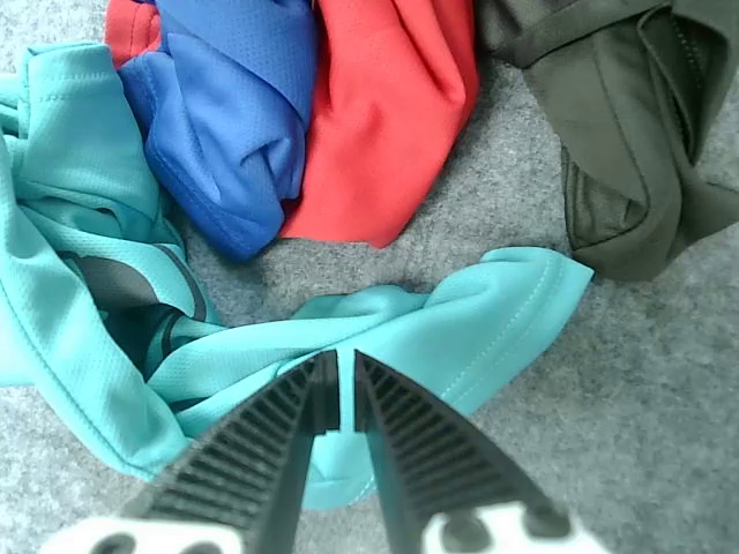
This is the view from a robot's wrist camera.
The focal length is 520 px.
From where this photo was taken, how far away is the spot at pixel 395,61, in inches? 6.2in
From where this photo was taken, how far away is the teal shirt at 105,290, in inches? 6.7in
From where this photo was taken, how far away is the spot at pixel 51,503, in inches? 8.8in
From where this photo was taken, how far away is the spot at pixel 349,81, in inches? 6.4in
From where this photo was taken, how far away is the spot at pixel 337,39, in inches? 6.1in
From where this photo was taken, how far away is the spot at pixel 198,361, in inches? 7.1in
